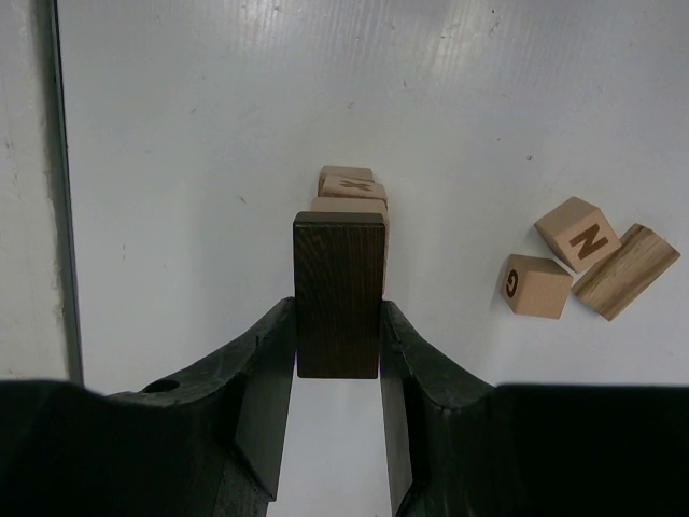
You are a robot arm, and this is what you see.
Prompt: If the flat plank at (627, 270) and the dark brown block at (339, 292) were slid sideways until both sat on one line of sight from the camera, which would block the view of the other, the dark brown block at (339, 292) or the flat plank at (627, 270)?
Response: The dark brown block.

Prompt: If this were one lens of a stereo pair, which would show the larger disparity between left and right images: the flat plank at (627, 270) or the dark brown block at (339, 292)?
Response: The dark brown block.

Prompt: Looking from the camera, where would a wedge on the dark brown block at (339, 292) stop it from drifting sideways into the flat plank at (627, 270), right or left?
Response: Right.

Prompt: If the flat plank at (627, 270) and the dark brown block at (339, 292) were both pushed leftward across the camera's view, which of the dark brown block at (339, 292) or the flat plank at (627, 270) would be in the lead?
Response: The dark brown block.

